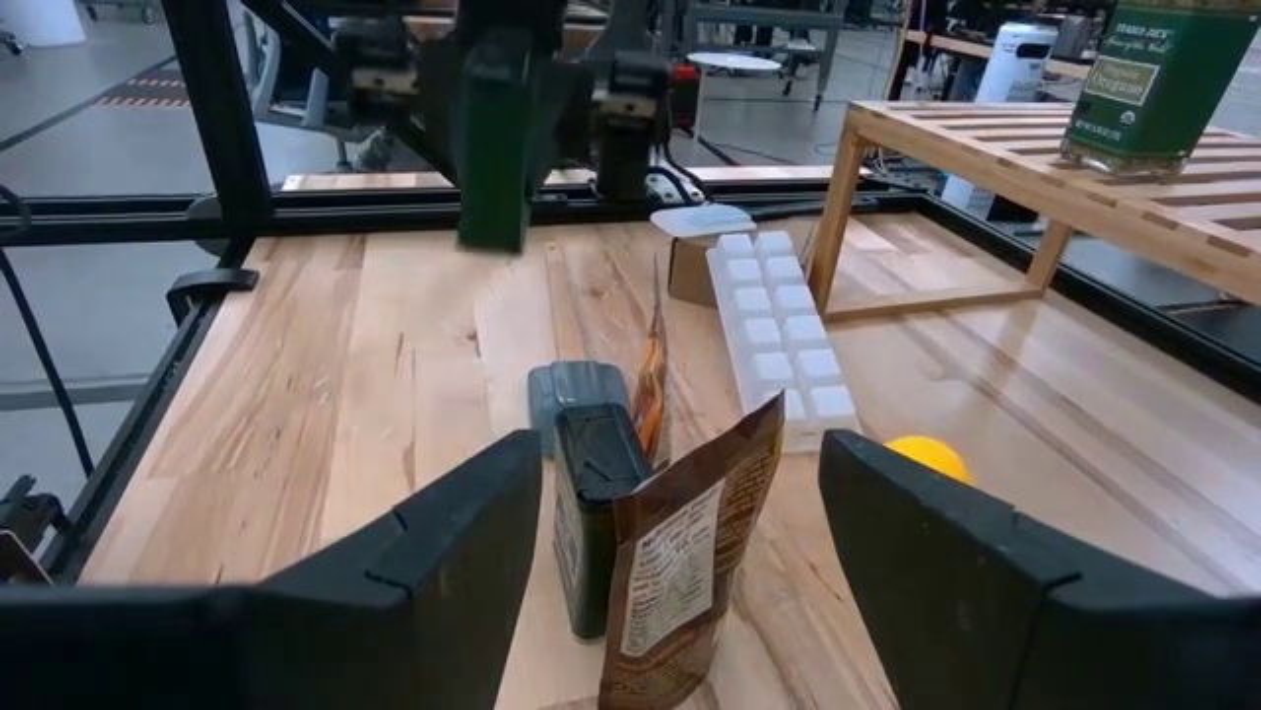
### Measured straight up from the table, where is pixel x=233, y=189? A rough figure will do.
4 cm

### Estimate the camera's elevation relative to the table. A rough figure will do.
25 cm

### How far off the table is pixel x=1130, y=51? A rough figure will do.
22 cm

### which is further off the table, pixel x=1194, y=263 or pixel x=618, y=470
pixel x=1194, y=263

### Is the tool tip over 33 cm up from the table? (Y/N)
N

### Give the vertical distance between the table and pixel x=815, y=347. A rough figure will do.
4 cm

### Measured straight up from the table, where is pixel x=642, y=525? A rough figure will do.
11 cm

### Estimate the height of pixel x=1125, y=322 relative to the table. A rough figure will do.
0 cm

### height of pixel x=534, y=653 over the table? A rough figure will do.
0 cm

